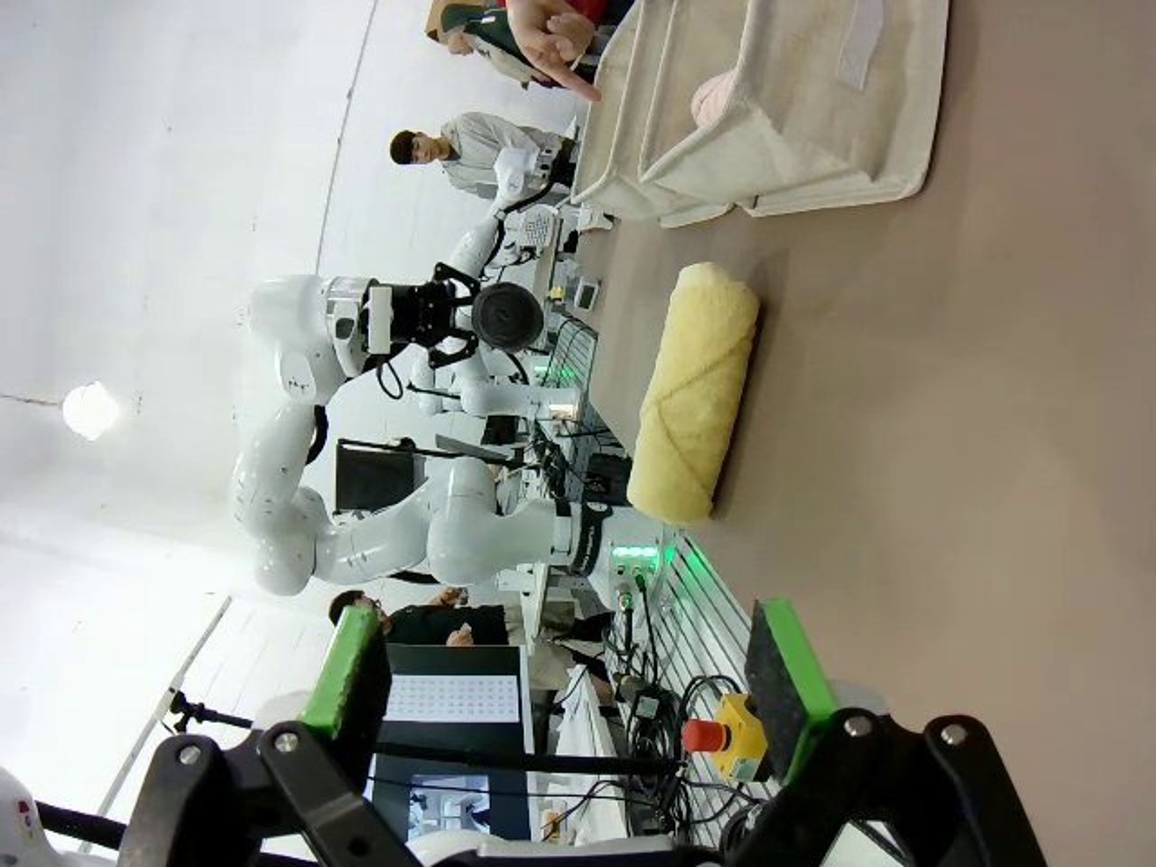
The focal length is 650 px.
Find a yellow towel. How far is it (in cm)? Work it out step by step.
Pixel: (696, 389)
Edge pixels: (662, 520), (724, 271)
Size in pixels = √((724 - 662)² + (520 - 271)²) = 257 px
Actual size ≈ 22.7 cm
Depth = focal length · actual size / size in pixels = 650 · 22.7 / 257 = 57.4 cm
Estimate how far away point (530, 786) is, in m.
1.19
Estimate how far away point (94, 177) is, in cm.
342.5
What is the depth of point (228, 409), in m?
4.18
